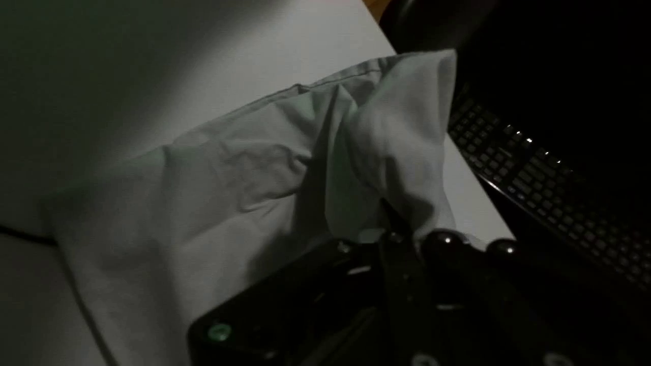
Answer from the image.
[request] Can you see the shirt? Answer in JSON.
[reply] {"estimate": true}
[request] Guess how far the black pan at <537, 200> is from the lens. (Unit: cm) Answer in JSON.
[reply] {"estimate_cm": null}
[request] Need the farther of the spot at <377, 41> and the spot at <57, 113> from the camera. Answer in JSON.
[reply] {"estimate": "spot at <377, 41>"}
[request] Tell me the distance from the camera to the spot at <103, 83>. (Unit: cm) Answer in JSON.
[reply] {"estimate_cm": 23.9}
